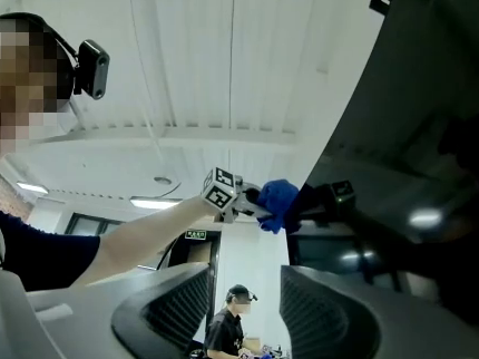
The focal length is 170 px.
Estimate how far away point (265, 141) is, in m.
1.549
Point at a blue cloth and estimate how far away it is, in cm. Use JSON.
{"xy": [279, 202], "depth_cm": 42.2}
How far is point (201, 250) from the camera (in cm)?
301.3
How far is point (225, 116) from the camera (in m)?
1.518
